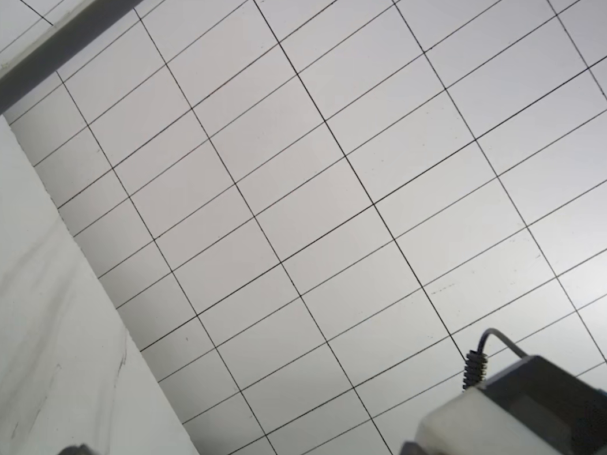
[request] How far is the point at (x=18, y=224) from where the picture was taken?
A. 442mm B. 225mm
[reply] A
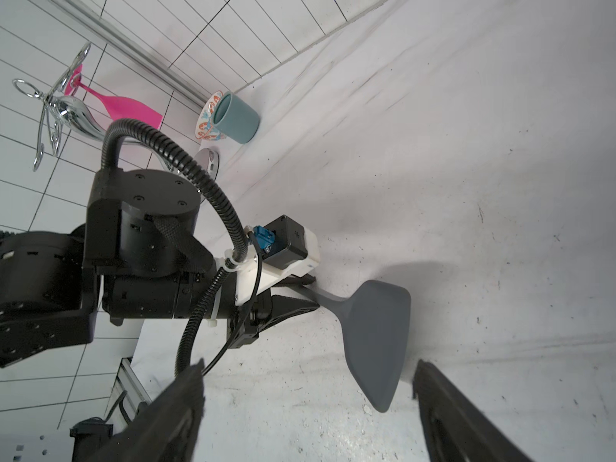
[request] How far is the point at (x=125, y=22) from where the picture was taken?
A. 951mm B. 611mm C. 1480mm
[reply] B
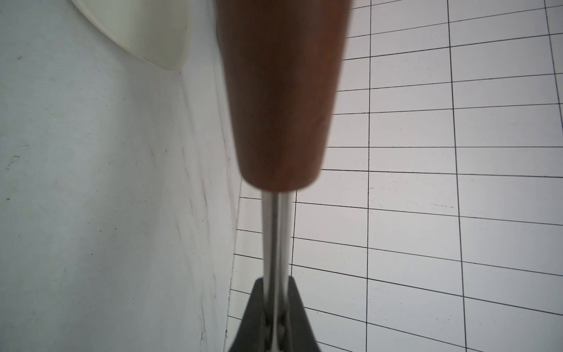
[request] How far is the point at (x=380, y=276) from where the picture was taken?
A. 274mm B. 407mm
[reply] B
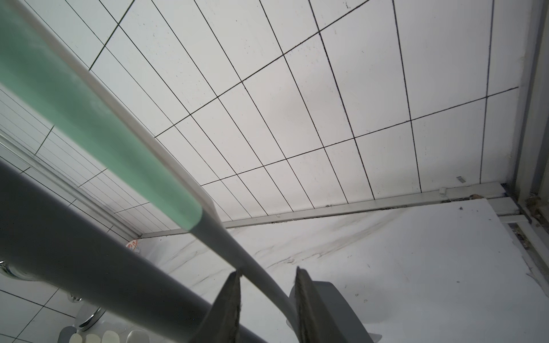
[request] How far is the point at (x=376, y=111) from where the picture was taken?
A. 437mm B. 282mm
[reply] B
